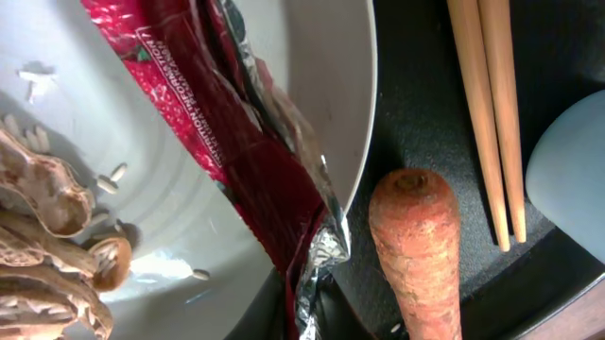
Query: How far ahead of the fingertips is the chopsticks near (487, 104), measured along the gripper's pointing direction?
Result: approximately 3.4 centimeters
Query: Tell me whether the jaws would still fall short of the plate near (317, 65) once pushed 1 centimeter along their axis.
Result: yes
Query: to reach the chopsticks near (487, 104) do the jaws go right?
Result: yes
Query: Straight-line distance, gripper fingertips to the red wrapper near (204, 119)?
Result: approximately 5.6 centimeters
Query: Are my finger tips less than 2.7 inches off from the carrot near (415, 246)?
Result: yes
